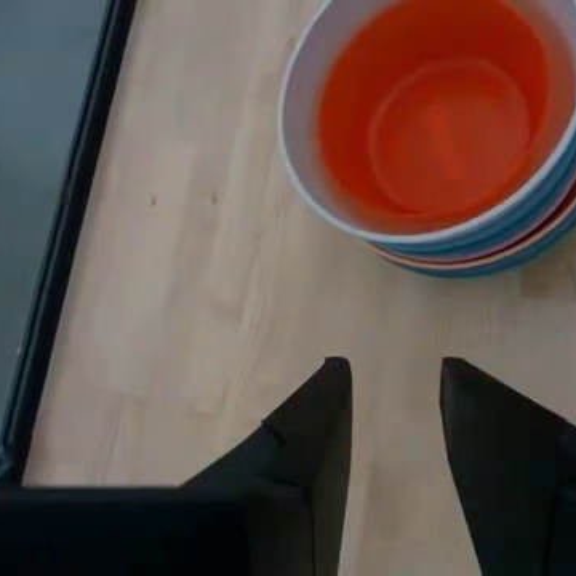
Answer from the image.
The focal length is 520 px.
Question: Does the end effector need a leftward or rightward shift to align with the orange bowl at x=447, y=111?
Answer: right

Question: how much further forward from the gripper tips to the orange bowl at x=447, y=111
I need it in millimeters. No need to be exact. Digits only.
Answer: 214

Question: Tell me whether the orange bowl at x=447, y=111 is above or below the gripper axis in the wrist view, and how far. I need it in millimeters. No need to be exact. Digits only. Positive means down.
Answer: -52

